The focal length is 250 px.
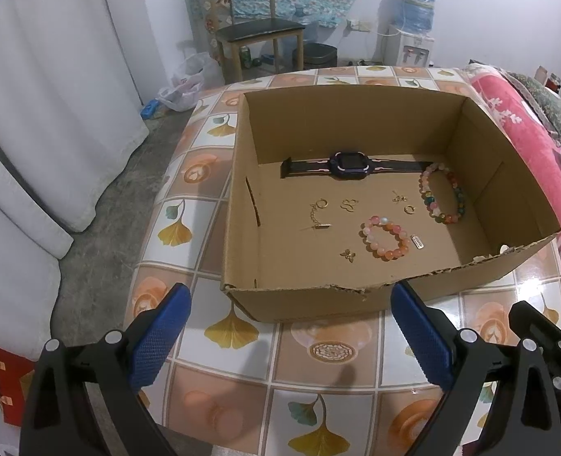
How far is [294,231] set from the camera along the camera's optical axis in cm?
27.5

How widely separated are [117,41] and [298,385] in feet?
5.665

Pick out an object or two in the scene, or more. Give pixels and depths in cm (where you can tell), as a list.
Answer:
- desk [322,369]: 19.9 cm
- bed [535,152]
- box [301,299]: 14.4 cm
- watch [345,165]: 30.1 cm

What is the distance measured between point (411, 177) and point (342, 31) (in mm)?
1665

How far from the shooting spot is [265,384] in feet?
0.641

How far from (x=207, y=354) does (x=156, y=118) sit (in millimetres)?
1493

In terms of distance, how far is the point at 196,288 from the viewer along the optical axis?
25.0 centimetres

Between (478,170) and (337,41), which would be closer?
(478,170)

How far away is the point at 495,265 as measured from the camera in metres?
0.143

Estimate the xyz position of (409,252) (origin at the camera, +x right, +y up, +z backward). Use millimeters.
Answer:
(140, -28, -247)

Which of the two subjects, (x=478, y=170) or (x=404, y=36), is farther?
(x=404, y=36)

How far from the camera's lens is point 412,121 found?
0.275 meters

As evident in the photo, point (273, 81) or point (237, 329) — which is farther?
point (273, 81)

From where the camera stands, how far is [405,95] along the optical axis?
0.245 m

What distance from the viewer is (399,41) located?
1.132 metres

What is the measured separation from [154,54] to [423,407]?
1.712m

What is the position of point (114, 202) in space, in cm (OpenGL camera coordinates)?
(-76.4, 10.6, -96.5)

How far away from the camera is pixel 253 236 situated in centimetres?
23.4
